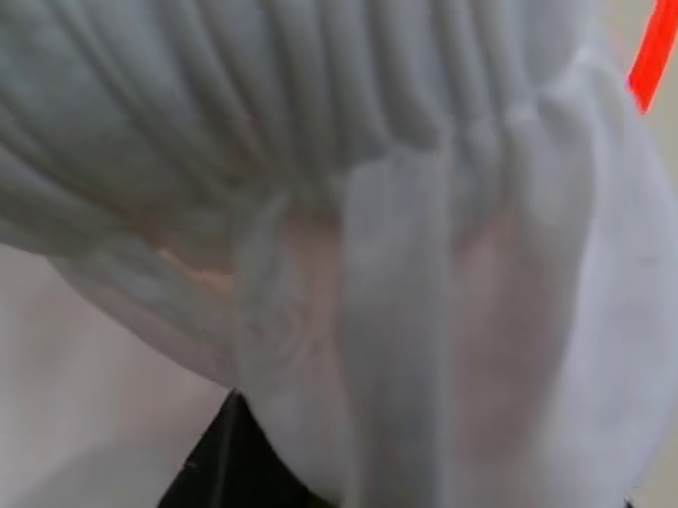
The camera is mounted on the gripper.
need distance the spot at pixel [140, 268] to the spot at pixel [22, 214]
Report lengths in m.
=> Close to 0.013 metres.
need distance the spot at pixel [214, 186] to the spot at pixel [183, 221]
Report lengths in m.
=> Close to 0.006 metres.
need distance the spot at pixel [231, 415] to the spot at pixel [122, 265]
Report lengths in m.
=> Close to 0.021 metres.
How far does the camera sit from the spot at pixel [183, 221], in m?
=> Somewhere near 0.067 metres.
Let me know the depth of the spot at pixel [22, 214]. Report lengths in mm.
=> 65 millimetres from the camera.
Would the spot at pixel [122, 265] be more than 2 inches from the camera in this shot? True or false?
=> true
